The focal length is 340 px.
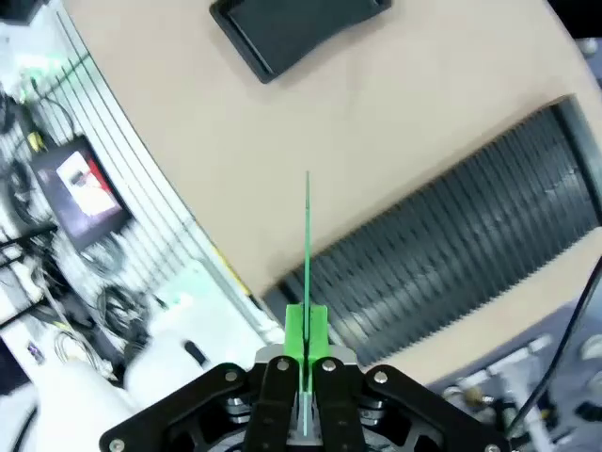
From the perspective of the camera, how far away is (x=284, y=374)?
3.93 inches

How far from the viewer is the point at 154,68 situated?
0.42 m

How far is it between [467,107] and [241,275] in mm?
382

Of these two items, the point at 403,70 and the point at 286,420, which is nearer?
the point at 286,420

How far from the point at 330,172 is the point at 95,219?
0.49 m

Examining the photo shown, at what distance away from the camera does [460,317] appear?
409 millimetres

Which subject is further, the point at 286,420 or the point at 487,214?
the point at 487,214

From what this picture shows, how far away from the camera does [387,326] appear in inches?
17.07

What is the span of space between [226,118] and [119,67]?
0.21 meters

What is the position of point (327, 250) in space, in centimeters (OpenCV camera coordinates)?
(3.6, 1.9, 42.3)

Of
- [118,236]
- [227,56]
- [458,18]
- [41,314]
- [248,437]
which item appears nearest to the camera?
[248,437]

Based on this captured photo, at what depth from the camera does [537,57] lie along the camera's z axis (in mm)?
312

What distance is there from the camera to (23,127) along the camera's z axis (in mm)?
613

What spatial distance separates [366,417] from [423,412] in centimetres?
2.2

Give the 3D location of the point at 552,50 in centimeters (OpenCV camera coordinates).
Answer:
(33.6, -24.6, 30.2)

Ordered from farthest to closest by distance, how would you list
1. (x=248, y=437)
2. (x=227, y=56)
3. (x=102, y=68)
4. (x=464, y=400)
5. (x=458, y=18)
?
(x=464, y=400) > (x=102, y=68) > (x=227, y=56) > (x=458, y=18) > (x=248, y=437)

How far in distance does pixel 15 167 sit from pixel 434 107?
101.1 centimetres

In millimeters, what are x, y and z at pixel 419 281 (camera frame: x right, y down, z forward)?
(153, 57, 407)

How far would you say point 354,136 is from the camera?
15.57 inches

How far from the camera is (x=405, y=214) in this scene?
0.39m

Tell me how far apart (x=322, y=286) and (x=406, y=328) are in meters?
0.13

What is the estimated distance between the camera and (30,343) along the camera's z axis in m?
0.86
